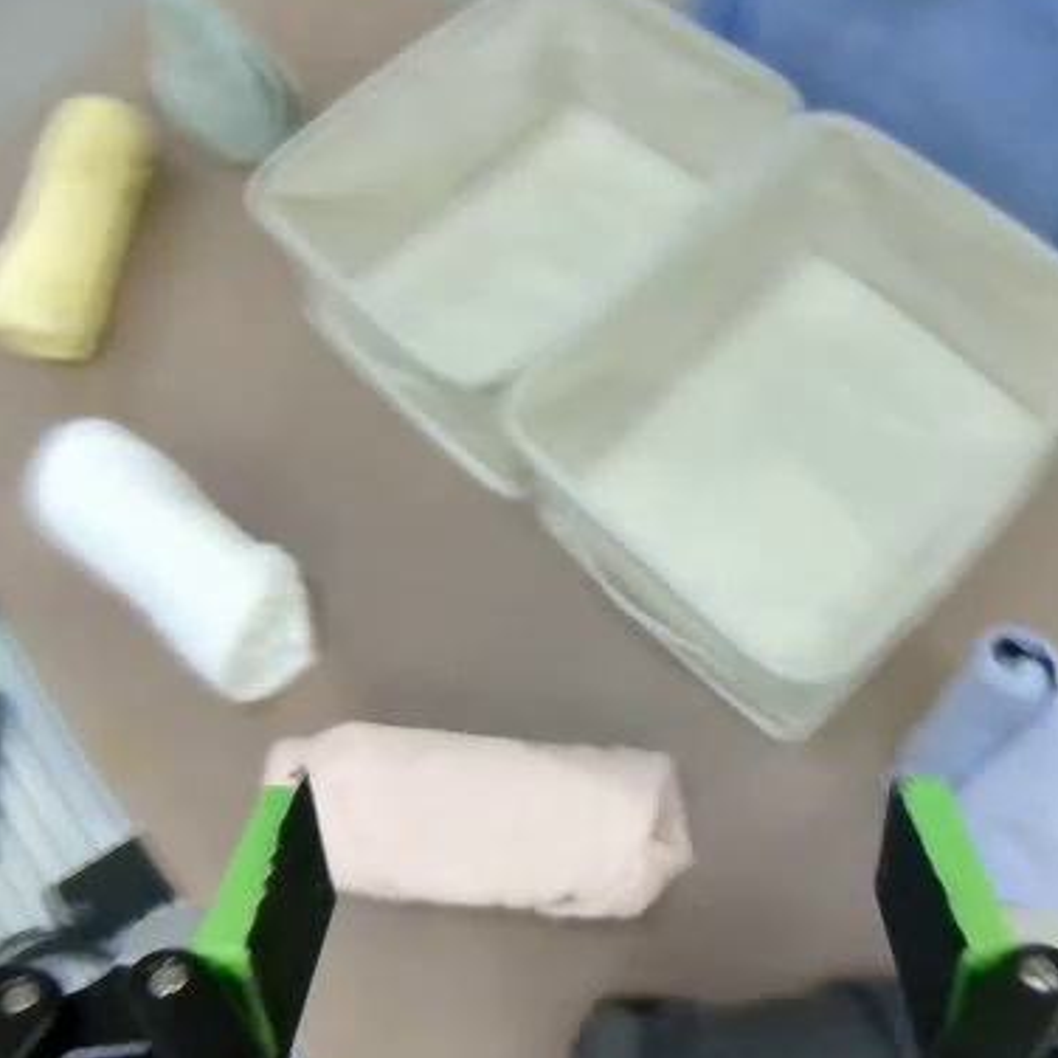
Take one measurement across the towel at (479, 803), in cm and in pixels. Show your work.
Real size ≈ 9.0 cm
Opposite edges: (470, 905), (486, 737)
Size in pixels = √((486 - 470)² + (905 - 737)²) = 169 px
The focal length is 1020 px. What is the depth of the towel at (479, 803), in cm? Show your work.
Distance from the camera = focal length × real size / size in pixels = 1020 × 9.0 / 169 = 54.3 cm
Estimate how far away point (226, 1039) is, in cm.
8.6
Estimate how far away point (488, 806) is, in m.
0.510
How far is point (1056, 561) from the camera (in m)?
0.599
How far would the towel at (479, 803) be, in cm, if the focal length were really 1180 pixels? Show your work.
Distance from the camera = focal length × real size / size in pixels = 1180 × 9.0 / 169 = 62.8 cm
